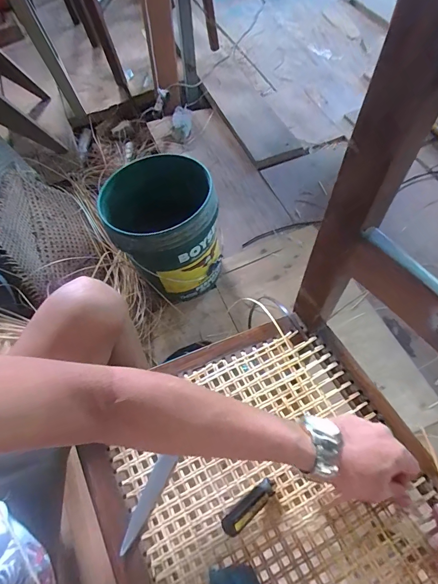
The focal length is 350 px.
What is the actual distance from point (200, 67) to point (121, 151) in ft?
1.955

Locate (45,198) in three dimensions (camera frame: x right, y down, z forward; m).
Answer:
(-0.557, -0.298, 1.112)

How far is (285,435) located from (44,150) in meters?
1.575

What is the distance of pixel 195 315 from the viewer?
1036 mm

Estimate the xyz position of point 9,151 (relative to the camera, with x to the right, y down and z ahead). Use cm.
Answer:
(-67.2, -45.1, 111.2)

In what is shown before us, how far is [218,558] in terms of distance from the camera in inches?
15.89

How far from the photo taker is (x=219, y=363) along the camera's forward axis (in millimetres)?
510

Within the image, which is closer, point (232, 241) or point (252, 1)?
point (232, 241)

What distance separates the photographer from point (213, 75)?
1.697m

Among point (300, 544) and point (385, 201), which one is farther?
point (300, 544)

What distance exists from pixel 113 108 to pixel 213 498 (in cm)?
180.3

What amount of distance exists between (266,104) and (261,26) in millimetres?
760

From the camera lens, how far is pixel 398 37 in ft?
0.772

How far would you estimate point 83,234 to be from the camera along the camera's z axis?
1.127 metres

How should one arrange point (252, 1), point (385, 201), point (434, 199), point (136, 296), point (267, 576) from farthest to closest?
point (252, 1) → point (434, 199) → point (136, 296) → point (267, 576) → point (385, 201)

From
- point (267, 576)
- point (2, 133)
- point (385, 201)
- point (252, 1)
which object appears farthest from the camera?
point (252, 1)

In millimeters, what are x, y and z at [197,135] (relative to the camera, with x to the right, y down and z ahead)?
(-90, -649, 1436)

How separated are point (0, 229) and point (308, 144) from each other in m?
1.124

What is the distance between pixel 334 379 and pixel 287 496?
163 mm

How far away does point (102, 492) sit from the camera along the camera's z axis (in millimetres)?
480

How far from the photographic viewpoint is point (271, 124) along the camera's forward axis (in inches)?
56.10

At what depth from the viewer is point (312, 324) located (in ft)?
1.761

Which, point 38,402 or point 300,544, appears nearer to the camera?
point 38,402
